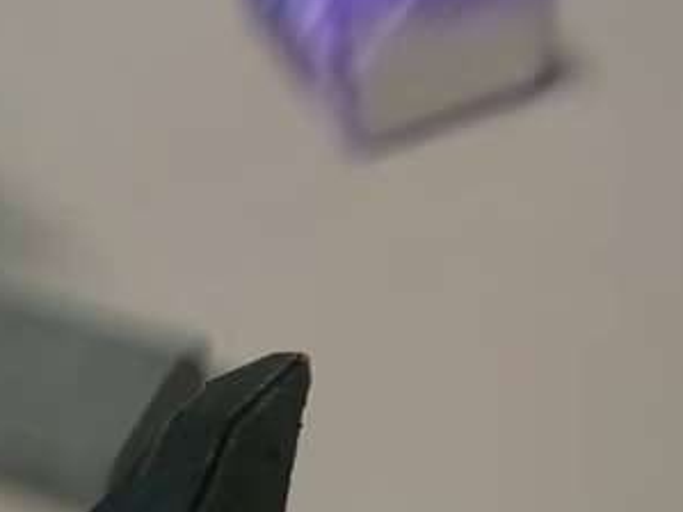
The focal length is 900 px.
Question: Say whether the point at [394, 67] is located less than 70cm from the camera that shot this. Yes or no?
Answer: Yes

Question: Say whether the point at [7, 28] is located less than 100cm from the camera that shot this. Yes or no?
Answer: Yes

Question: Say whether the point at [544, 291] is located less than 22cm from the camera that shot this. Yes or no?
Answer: No

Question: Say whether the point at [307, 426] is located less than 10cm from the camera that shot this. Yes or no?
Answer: No

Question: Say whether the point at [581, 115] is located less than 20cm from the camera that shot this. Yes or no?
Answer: No

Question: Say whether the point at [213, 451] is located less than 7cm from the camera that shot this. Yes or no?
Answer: No

